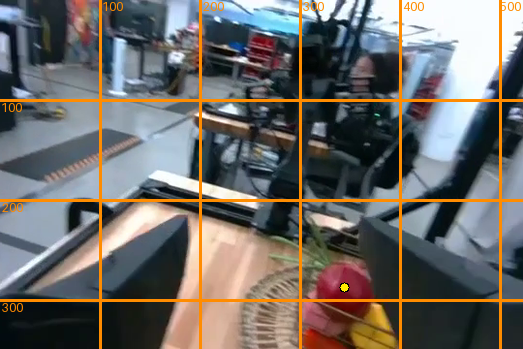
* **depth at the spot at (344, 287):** 0.428 m
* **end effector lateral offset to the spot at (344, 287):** 0.115 m right
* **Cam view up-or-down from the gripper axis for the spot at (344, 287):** down
